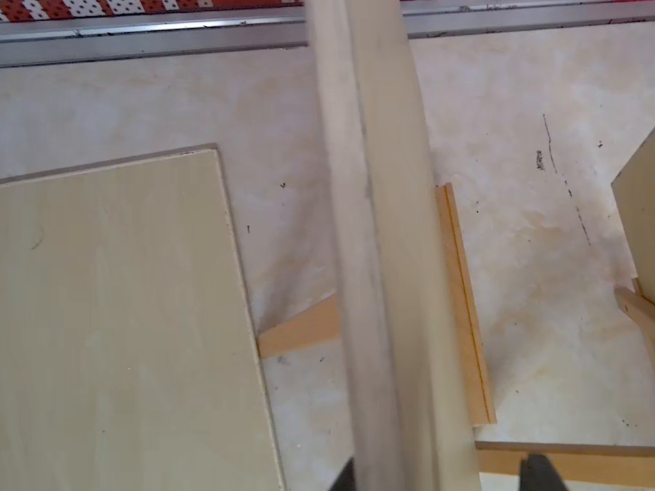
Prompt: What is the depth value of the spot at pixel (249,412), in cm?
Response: 38.2 centimeters

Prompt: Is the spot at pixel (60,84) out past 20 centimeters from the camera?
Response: Yes

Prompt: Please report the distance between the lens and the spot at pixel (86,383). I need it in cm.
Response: 39.2 centimeters

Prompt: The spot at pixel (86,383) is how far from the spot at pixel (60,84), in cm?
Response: 23.9 centimeters

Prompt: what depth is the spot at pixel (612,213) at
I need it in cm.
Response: 40.9 centimeters

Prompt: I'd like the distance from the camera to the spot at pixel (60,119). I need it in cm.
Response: 43.9 centimeters

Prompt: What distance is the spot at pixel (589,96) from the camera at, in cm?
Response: 43.6 centimeters

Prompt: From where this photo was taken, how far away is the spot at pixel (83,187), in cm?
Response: 42.5 centimeters

